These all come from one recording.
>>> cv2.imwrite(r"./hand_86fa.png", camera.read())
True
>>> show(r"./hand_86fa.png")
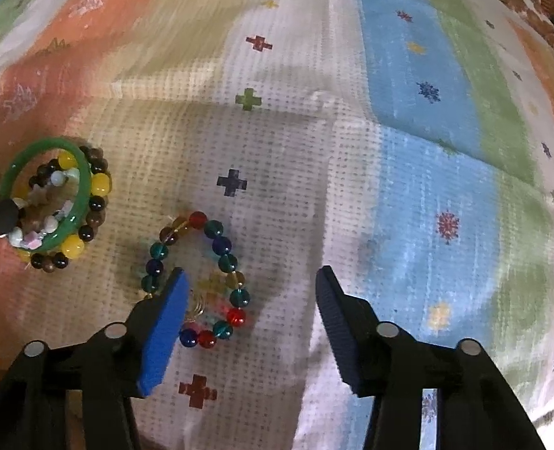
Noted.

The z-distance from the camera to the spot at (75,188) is 148 millimeters.
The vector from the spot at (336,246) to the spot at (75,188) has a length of 159 millimeters.
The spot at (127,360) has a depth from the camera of 65 millimeters.
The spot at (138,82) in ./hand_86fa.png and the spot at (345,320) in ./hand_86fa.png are 189 millimeters apart.
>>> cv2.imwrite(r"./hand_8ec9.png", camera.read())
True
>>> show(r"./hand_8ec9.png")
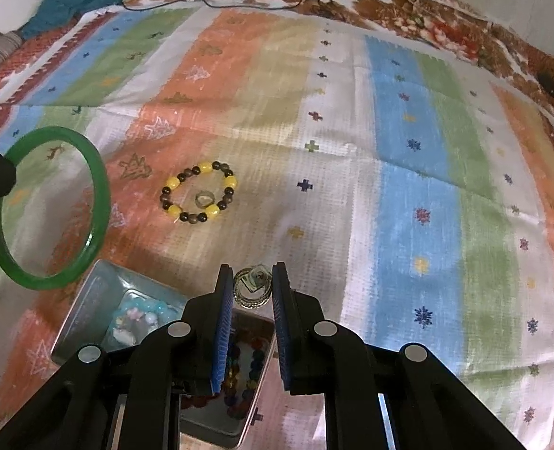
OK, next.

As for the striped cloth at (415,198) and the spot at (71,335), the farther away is the striped cloth at (415,198).
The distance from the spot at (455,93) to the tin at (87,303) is 647 millimeters.
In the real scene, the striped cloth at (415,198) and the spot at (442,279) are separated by 99 millimeters, point to point.
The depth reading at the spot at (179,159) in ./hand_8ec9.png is 317 millimeters.
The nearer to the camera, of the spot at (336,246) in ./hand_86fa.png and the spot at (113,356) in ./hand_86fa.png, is the spot at (113,356) in ./hand_86fa.png.
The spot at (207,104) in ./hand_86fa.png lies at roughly 168 millimeters from the camera.
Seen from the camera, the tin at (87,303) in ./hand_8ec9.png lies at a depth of 179 millimeters.
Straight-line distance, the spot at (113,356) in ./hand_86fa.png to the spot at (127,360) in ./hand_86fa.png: 4 millimeters.
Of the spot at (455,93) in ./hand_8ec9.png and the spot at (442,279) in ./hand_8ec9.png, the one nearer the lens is the spot at (442,279) in ./hand_8ec9.png.
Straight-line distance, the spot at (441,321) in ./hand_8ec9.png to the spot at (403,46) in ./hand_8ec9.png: 569 millimeters.
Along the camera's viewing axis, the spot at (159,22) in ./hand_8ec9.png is 481 millimeters out.
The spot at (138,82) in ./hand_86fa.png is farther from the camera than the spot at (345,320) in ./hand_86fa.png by 81 millimeters.
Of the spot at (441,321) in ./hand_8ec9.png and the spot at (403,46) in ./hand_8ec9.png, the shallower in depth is the spot at (441,321) in ./hand_8ec9.png.
